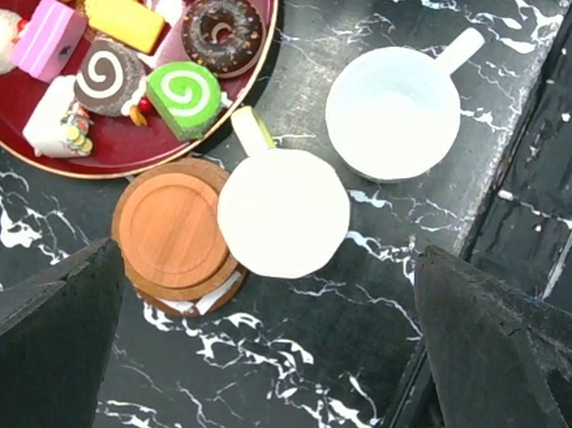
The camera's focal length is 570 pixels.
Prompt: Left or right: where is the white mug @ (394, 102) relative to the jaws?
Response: Looks like right.

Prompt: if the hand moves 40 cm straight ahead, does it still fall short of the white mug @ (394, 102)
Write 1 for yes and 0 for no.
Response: 0

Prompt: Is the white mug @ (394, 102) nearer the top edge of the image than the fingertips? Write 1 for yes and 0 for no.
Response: 1.

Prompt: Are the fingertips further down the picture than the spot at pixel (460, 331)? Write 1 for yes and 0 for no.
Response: 0.

